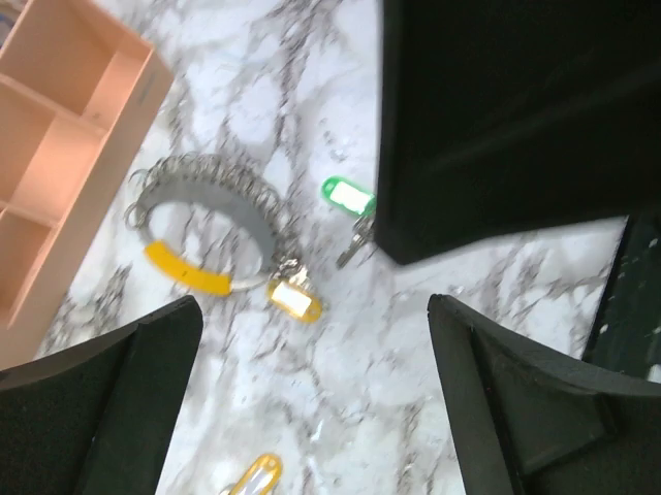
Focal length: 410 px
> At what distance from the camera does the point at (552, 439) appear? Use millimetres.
The depth is 69 millimetres.
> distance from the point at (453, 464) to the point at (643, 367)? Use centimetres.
Somewhere around 17.4 centimetres.
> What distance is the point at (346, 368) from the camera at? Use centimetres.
Approximately 32.8 centimetres.
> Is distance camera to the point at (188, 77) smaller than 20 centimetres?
no
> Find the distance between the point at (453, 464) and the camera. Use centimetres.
Roughly 31.7 centimetres.
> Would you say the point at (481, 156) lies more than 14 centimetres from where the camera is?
no
